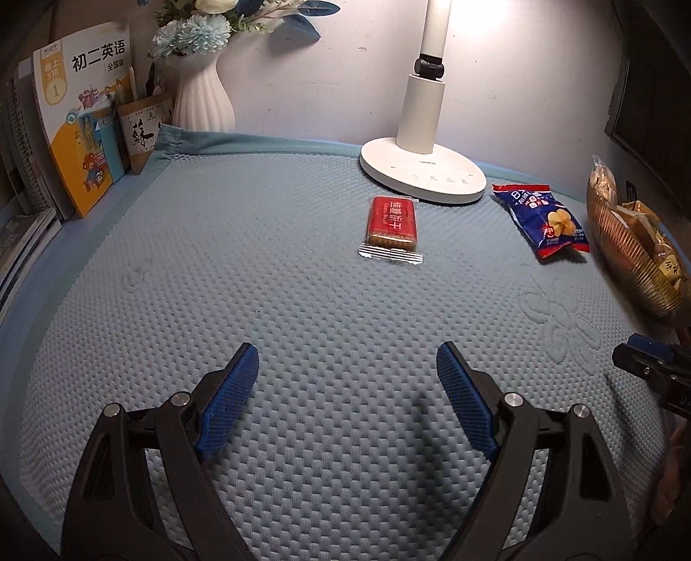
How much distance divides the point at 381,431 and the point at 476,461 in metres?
0.054

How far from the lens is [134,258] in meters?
0.173

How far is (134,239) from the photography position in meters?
0.189

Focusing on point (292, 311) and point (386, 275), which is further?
point (386, 275)

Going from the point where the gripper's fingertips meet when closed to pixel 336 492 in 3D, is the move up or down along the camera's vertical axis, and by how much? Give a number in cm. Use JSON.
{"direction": "down", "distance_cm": 6.2}

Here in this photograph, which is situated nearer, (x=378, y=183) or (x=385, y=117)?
(x=378, y=183)

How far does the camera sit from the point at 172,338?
0.440 ft

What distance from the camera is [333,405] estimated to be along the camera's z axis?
12.0 cm

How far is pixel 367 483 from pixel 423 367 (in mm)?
69

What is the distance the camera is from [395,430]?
11.2cm

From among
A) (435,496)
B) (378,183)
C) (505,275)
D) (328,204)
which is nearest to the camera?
(435,496)

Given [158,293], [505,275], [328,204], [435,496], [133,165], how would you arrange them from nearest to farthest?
1. [435,496]
2. [158,293]
3. [505,275]
4. [328,204]
5. [133,165]

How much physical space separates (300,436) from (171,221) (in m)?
0.214

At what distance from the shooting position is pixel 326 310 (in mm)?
157

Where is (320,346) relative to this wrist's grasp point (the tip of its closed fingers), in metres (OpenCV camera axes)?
(-0.013, 0.003, 0.011)

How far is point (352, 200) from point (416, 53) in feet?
0.856

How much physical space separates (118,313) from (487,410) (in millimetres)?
218

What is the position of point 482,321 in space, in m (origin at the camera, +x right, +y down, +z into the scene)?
(0.091, 0.030, 0.157)

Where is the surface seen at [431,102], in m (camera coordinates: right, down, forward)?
(0.101, -0.202, 0.250)

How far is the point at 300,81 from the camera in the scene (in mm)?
303

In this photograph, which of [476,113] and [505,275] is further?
[476,113]

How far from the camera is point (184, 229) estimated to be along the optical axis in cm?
20.0

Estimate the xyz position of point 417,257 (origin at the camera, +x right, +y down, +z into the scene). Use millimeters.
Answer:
(54, -14, 194)

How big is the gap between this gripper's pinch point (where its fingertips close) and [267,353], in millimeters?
43

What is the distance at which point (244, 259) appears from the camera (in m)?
0.181

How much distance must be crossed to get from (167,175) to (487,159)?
1.592 ft

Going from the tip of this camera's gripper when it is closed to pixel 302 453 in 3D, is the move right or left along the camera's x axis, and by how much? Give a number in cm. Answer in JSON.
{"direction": "left", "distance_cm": 1.9}
